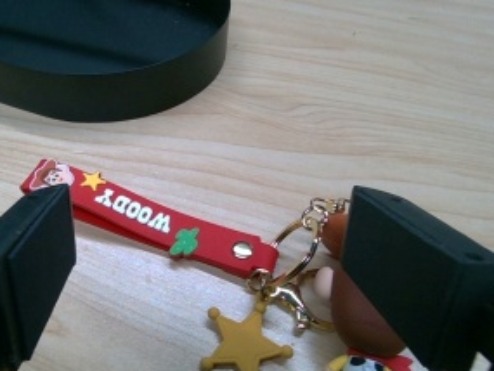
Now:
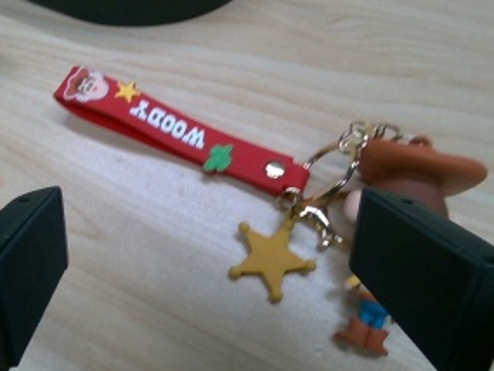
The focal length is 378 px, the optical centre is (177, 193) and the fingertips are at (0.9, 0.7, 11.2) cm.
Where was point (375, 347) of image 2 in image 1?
out of view
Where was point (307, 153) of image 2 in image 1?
[274, 232]
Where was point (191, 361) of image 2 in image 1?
out of view
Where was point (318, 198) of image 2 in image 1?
[286, 276]
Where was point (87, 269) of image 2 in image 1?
[46, 370]
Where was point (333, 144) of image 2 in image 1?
[297, 221]
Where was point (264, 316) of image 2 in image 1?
out of view
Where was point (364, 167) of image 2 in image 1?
[329, 242]
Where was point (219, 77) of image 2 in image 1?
[184, 163]
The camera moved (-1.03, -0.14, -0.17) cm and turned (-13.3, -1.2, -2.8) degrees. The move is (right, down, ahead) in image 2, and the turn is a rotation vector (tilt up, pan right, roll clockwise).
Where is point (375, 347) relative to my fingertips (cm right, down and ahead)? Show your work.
In image 1: out of view, so can't triangulate
Estimated depth ~ 11.8 cm
Right of the camera = (x - centre x) * depth / focal length = (375 - 177) * 11.8 / 378 = 6.2 cm
Down from the camera = (y - centre y) * depth / focal length = (347 - 193) * 11.8 / 378 = 4.8 cm
From the fingertips = (right, down, depth) - fingertips = (6.2, 4.8, 11.8) - (0.9, 0.7, 11.2) = (5.3, 4.1, 0.6) cm
Is that point where the fingertips would close? no
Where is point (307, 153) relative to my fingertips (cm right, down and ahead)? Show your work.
In image 1: (274, 232)
Lens distortion: small
Without the rotation = (274, 232) rotated by (13.3, 1.2, 2.8) degrees = (283, 149)
Parallax in x = 283 - 307 = -24 px
Pixels from centre = 283 - 177 = 106 px
Depth = (focal length * move right - pixels from centre * move ahead) / parallax = (378 * (-1.03) - 106 * (-0.17)) / (-24) = (-389.34 - (-18.02)) / (-24) = -371.32 / (-24) = 15.5 cm
Right of the camera = (x - centre x) * depth / focal length = (307 - 177) * 15.5 / 378 = 5.3 cm
Down from the camera = (y - centre y) * depth / focal length = (153 - 193) * 15.5 / 378 = -1.6 cm
From the fingertips = (right, down, depth) - fingertips = (5.3, -1.6, 15.5) - (0.9, 0.7, 11.2) = (4.4, -2.3, 4.3) cm
Is that point where the fingertips would close? no
